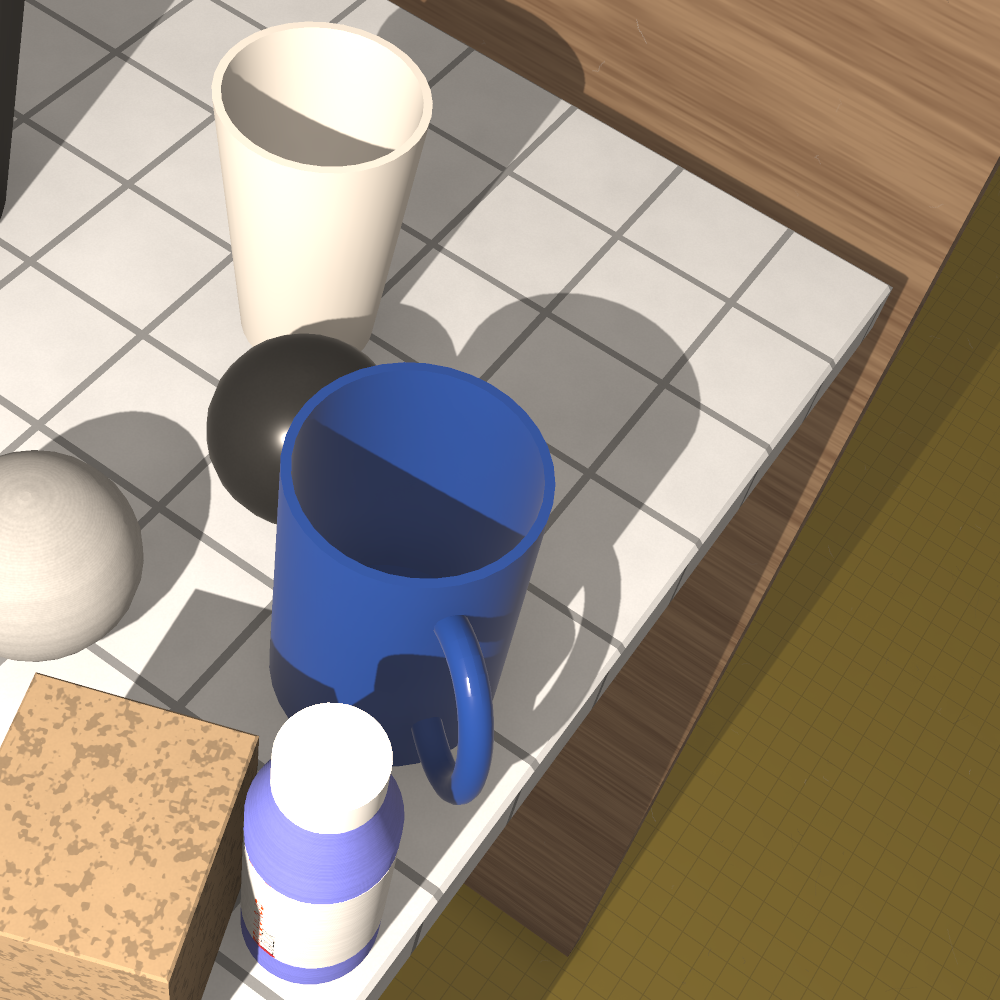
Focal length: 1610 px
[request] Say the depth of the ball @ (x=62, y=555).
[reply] Looks like 0.480m.
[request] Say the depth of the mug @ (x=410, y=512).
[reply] Looks like 0.534m.
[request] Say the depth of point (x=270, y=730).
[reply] Looks like 0.524m.
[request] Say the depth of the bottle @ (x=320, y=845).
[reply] Looks like 0.406m.
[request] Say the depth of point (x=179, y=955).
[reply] Looks like 0.398m.
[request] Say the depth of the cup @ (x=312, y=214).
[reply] Looks like 0.529m.
